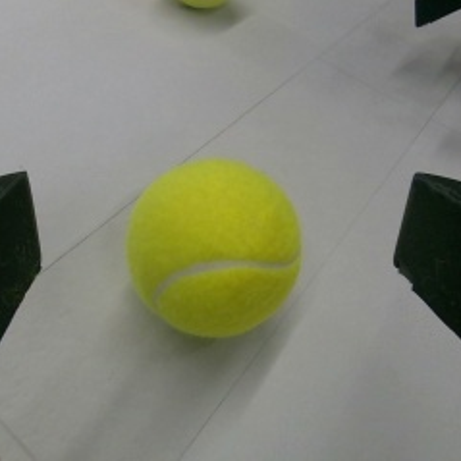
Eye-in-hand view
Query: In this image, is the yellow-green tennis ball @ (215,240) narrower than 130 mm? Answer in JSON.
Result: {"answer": true}
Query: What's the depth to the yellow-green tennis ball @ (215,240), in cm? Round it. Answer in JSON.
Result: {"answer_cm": 13}
